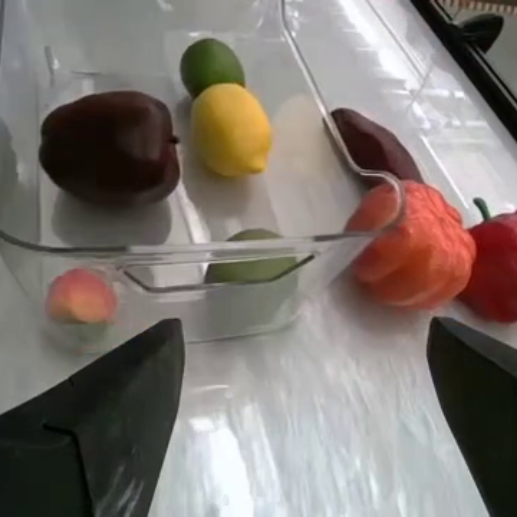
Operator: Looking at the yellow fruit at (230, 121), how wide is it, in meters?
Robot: Roughly 0.053 meters.
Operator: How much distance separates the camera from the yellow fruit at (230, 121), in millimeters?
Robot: Maybe 302 millimeters.
